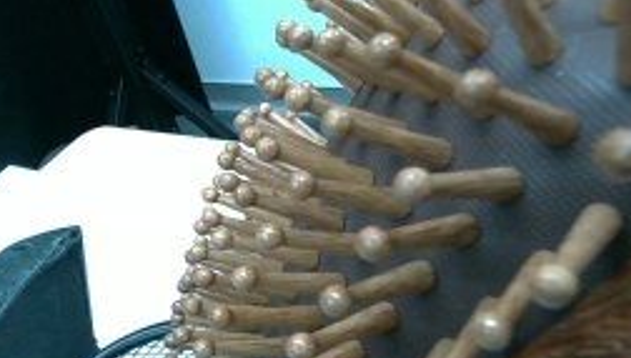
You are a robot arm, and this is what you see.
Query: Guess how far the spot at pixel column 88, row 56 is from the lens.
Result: 1.409 m
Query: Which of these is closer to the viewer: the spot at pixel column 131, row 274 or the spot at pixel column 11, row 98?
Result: the spot at pixel column 131, row 274
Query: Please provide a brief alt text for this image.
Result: Close-up of rows of round-tipped wooden pins on a dark grey pad.
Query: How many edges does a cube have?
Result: Twelve edges
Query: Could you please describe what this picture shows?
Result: The picture shows a close view of a brush with ball-tipped wooden bristles set in a dark grey pad, with a bright white surface and dark objects behind it.
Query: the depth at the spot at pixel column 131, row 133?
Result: 0.515 m
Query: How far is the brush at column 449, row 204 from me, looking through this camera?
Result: 0.051 m
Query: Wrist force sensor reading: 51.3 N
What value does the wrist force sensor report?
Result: 51.3 N
